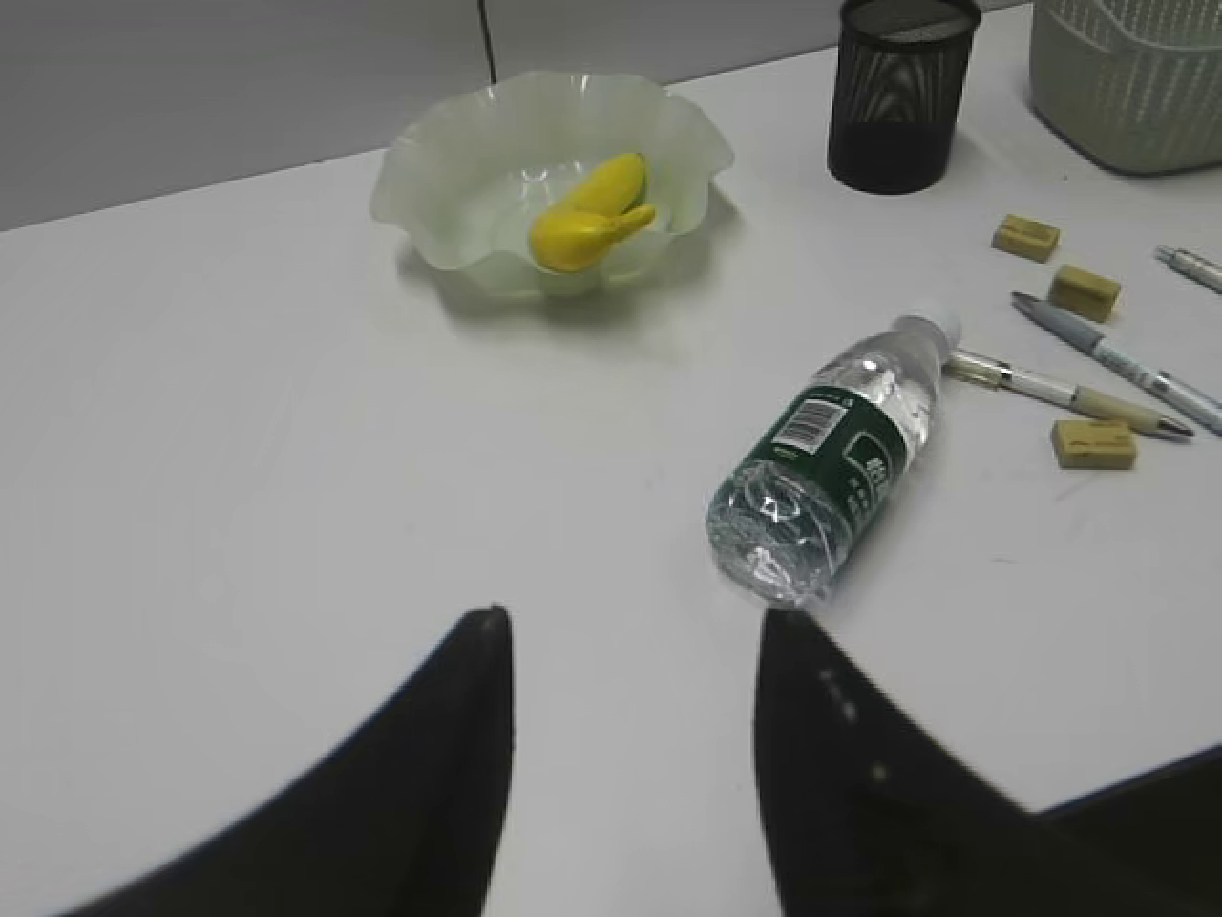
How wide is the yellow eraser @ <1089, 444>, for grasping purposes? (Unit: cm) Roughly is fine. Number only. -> 2
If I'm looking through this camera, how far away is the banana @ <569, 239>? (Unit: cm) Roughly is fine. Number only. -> 48
